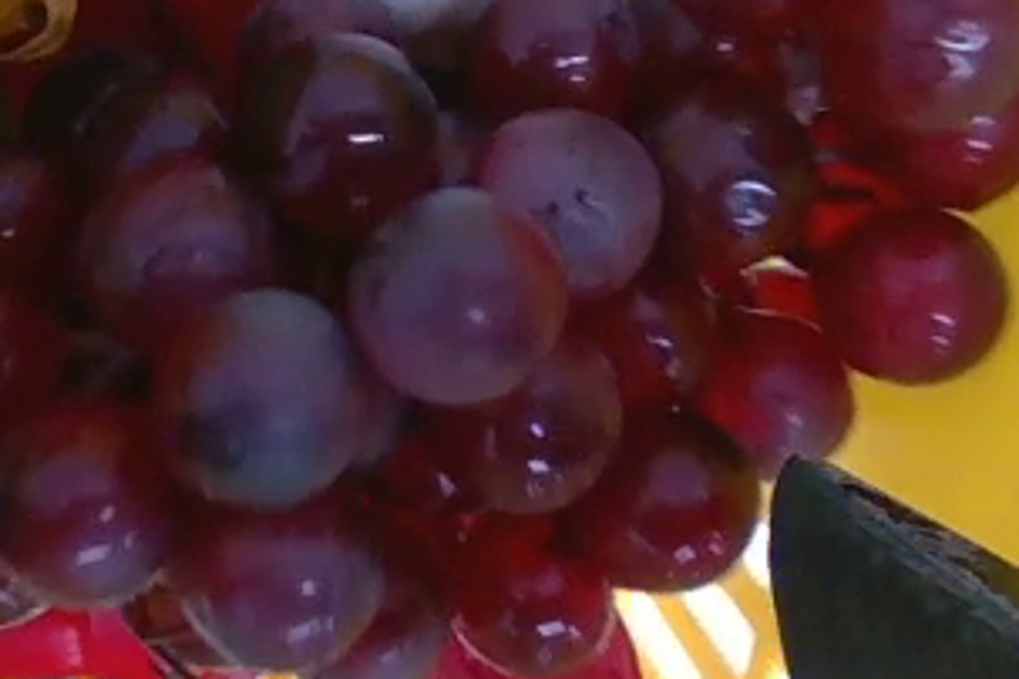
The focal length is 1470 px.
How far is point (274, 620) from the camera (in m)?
0.143
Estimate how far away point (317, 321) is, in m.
0.139
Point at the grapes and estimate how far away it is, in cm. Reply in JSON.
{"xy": [395, 304], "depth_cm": 13.6}
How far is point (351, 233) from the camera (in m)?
0.148
